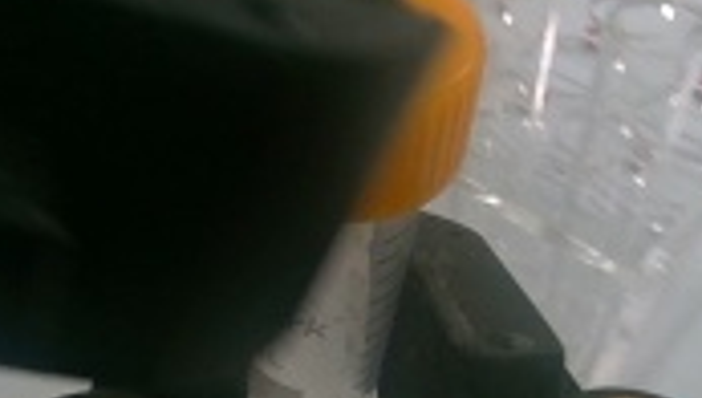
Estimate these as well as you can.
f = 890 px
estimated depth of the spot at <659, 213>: 0.16 meters.
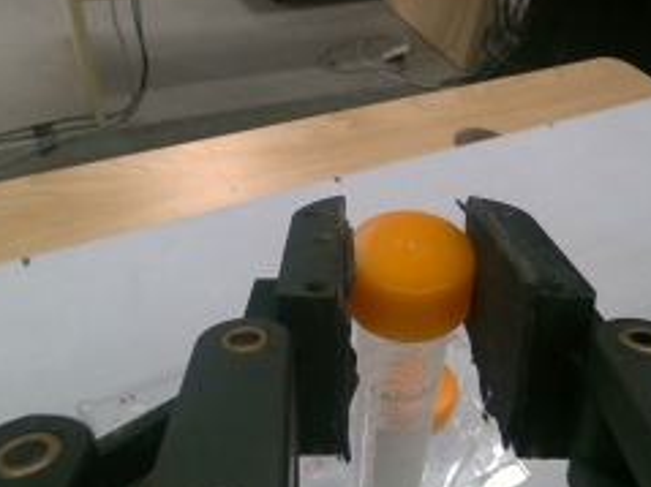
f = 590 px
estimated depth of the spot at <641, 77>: 0.60 meters.
